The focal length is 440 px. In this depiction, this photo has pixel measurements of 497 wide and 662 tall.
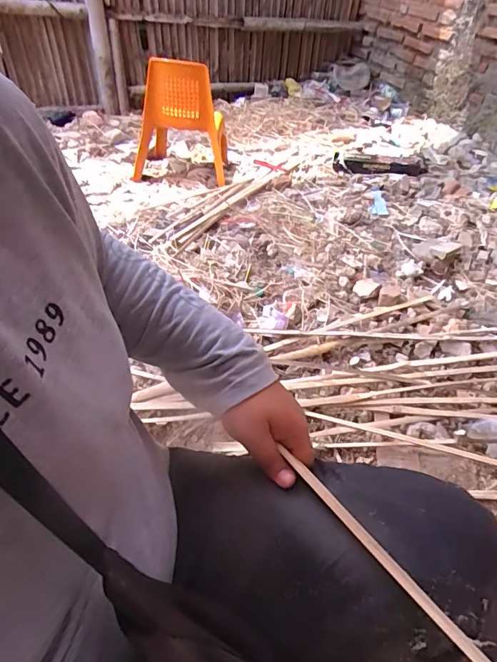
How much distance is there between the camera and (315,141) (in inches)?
79.30

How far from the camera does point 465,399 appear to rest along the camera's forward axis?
993mm

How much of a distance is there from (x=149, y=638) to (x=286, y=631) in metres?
0.156

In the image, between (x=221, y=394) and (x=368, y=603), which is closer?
(x=368, y=603)

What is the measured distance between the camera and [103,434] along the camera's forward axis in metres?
0.280

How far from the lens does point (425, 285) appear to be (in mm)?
1292

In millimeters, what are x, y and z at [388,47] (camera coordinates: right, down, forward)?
(739, -1496, 2338)

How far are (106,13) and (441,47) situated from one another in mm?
1544

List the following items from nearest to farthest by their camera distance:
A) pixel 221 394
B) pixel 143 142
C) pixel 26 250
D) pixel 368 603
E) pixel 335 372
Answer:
1. pixel 26 250
2. pixel 368 603
3. pixel 221 394
4. pixel 335 372
5. pixel 143 142

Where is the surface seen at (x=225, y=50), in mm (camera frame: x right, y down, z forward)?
(-119, -1443, 2278)

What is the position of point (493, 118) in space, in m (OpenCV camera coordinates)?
(1.095, -0.952, 1.981)

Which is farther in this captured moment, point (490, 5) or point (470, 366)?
point (490, 5)

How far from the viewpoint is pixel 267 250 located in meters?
1.386

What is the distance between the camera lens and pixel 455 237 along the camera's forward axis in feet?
4.975

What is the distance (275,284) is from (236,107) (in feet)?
4.315

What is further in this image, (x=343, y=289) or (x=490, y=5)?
(x=490, y=5)

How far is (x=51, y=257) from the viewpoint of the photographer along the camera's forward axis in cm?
26.8

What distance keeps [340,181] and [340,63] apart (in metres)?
1.184

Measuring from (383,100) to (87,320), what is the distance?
248.6 cm

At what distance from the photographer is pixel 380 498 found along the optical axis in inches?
15.25

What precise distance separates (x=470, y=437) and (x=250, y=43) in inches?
88.91

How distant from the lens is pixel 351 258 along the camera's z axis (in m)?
1.347

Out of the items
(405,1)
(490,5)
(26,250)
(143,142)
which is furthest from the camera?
(405,1)
